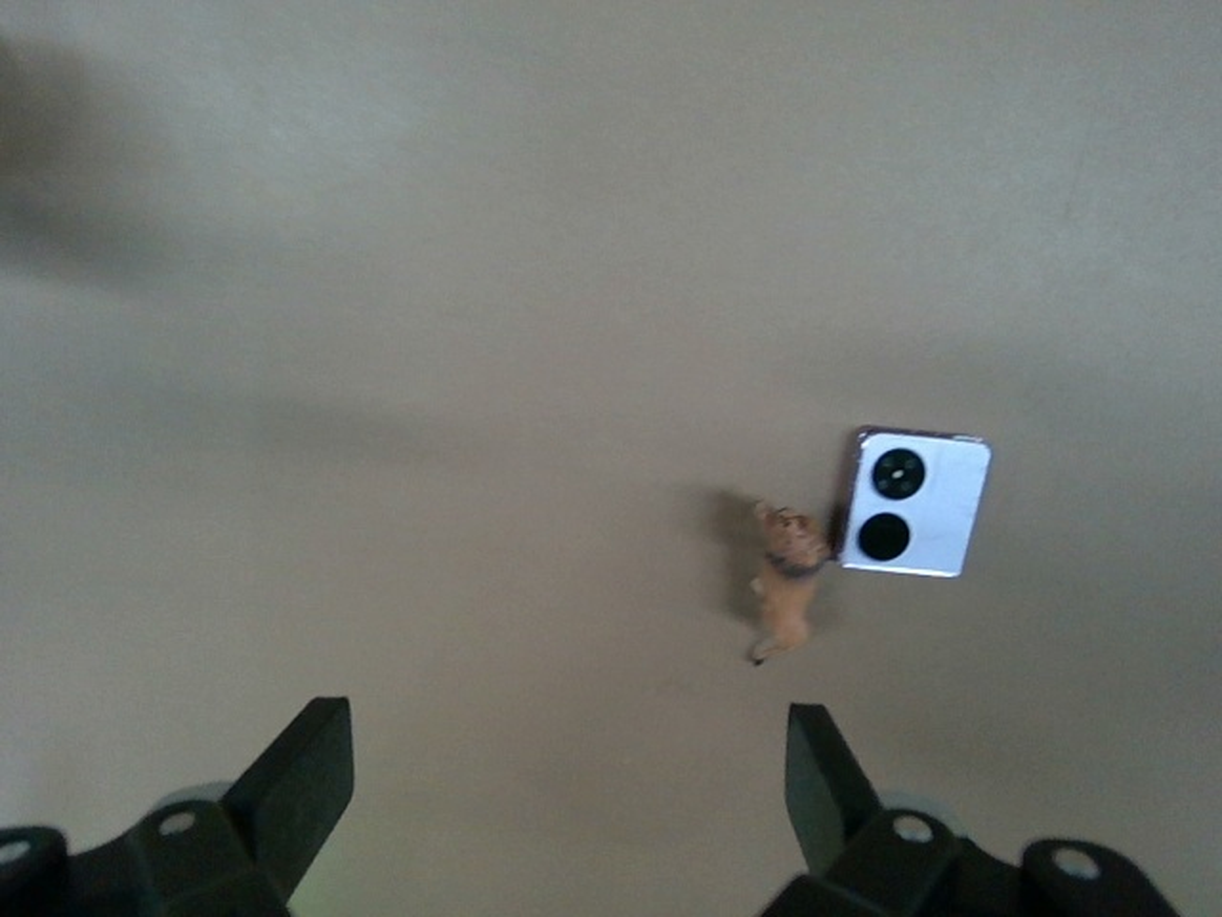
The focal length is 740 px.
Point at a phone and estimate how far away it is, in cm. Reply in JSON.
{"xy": [913, 495], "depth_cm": 42.8}
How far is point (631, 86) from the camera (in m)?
0.384
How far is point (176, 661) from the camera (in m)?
0.499
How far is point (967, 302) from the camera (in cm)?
40.9
